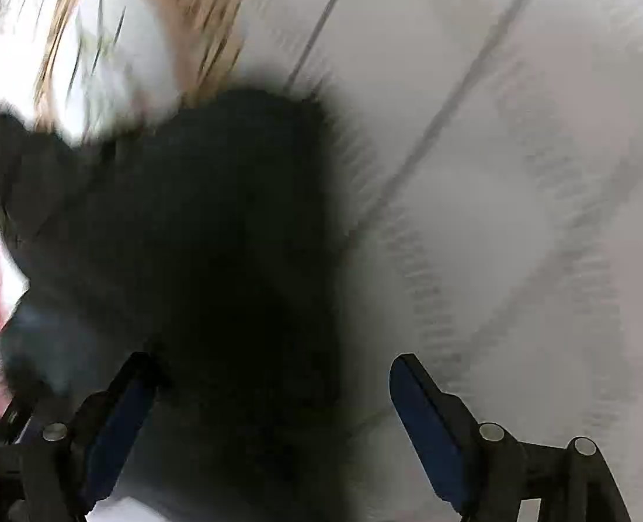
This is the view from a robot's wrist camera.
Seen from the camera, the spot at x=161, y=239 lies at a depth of 10.7 centimeters.
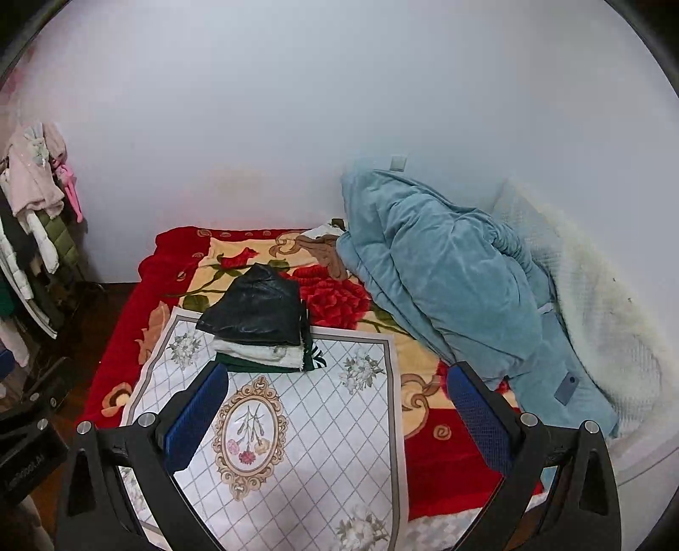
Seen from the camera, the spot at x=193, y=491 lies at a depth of 43.5 centimeters.
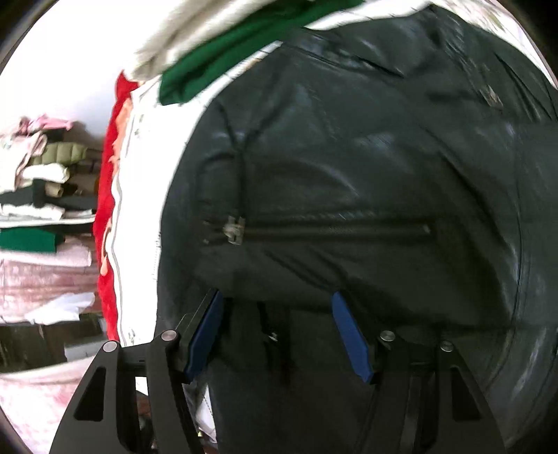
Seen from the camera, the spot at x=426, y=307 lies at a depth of 8.7 centimeters.
